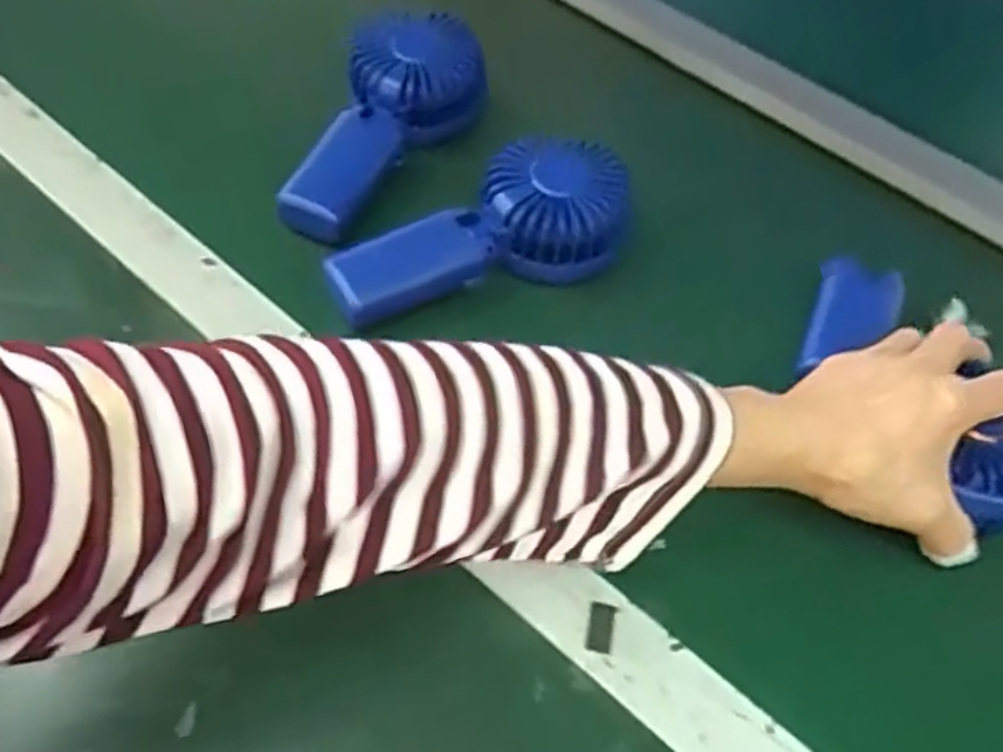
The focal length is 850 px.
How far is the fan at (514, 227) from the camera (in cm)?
49.4
